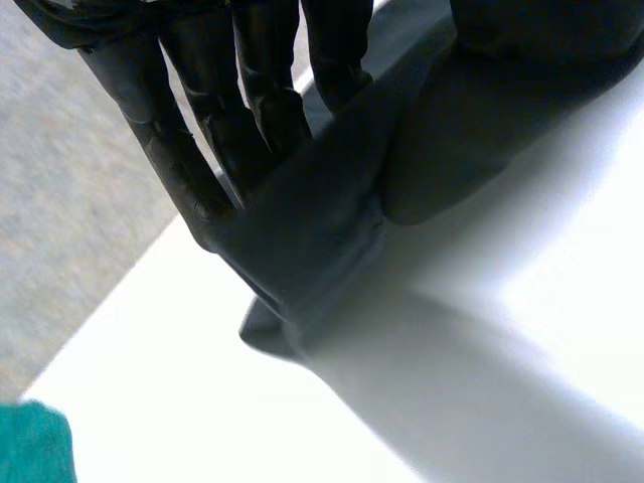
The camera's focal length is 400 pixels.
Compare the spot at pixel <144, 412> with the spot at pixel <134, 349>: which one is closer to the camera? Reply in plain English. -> The spot at pixel <144, 412> and the spot at pixel <134, 349> differ in depth, and the closer of them is the spot at pixel <144, 412>.
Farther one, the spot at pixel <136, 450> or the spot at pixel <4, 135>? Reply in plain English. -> Given the spot at pixel <136, 450> and the spot at pixel <4, 135>, the farther one from the lens is the spot at pixel <4, 135>.
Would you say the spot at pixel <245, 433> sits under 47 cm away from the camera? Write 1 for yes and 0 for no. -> 1
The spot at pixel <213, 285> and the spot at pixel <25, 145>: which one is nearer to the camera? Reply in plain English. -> In the comparison between the spot at pixel <213, 285> and the spot at pixel <25, 145>, the closer to the camera is the spot at pixel <213, 285>.
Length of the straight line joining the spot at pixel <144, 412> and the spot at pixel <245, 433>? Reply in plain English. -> Measured point to point, the spot at pixel <144, 412> and the spot at pixel <245, 433> are 14.2 cm apart.
